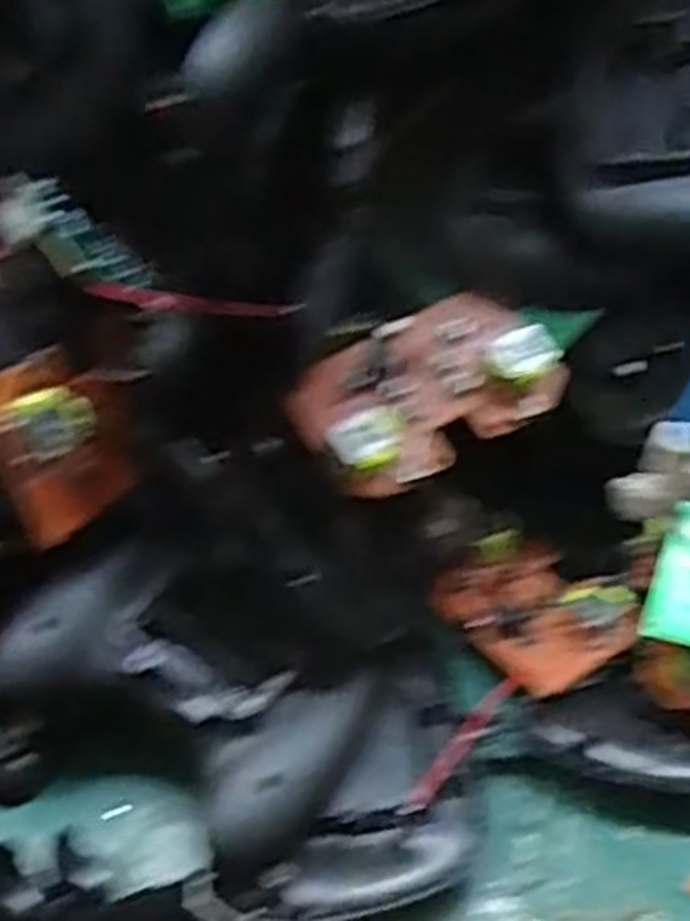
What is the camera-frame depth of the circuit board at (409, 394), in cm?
39.2
